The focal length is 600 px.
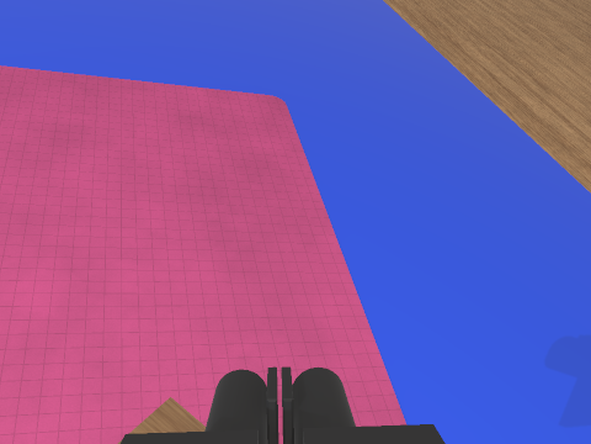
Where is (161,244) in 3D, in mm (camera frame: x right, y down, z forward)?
(-87, 15, 390)

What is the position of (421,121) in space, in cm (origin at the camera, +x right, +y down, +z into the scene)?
(12.9, -10.2, 61.3)

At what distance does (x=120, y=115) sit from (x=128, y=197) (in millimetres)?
105

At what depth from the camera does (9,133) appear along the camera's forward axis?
43.8 cm

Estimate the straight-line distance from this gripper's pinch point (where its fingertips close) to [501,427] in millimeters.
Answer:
239

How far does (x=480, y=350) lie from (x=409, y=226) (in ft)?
0.39

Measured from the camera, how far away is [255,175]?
472mm

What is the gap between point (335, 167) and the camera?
511 mm

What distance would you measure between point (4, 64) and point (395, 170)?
1.137ft

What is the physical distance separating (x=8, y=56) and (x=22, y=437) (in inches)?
14.31

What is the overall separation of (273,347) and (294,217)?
0.401 ft

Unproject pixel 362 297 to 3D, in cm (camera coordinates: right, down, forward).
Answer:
(4.5, 5.0, 39.9)

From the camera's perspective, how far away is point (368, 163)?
0.53 meters

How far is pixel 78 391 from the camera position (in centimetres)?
29.9

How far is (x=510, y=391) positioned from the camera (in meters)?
0.37

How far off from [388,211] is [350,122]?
0.427 ft

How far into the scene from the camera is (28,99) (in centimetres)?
47.6

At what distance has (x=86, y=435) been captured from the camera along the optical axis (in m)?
0.28

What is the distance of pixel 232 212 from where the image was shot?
16.99 inches
